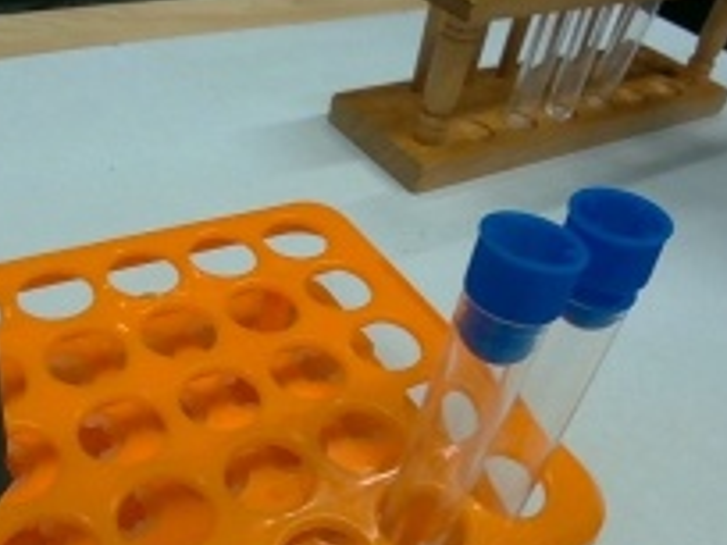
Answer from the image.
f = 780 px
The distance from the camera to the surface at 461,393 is 0.132 m.
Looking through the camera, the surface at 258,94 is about 0.384 m away.
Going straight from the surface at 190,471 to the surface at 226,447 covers 0.010 m.
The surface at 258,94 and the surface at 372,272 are 0.201 m apart.
